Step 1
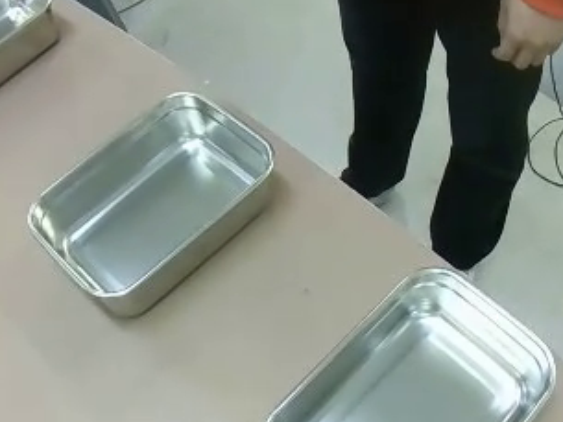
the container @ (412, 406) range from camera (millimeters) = 461
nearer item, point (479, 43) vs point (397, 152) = point (479, 43)
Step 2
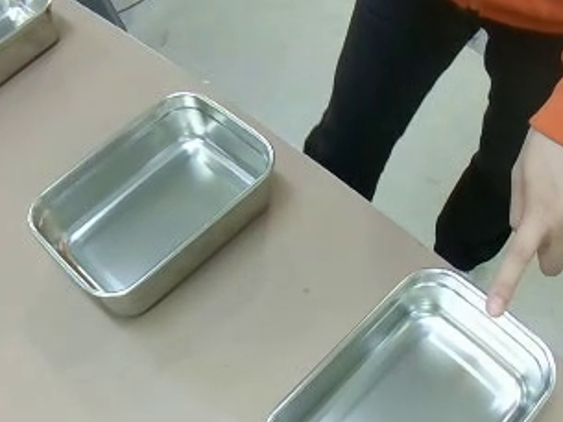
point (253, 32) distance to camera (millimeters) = 2074
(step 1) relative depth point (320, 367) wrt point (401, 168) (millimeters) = -1138
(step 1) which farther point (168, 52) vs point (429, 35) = point (168, 52)
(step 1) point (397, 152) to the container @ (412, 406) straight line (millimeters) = 1069
